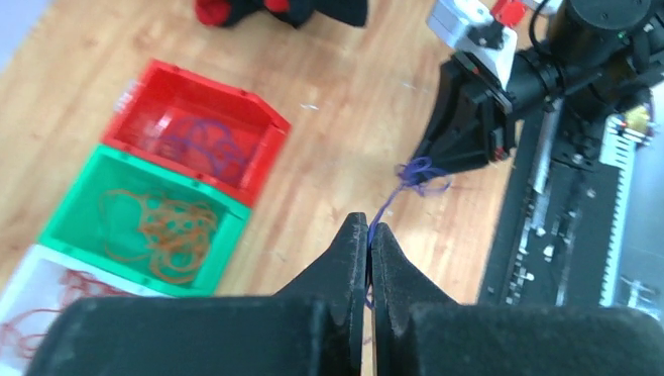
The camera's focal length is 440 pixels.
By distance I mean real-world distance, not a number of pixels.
dist the spot at pixel x=133, y=144 to the spot at pixel x=230, y=49 = 193 millimetres.
dist the spot at pixel x=163, y=5 to the spot at pixel x=109, y=43 = 96 millimetres.
dist the spot at pixel x=201, y=202 to the spot at pixel x=352, y=103 = 242 millimetres.
camera depth of the spot at pixel x=352, y=103 = 614 millimetres.
depth of the spot at pixel x=210, y=269 = 510 millimetres.
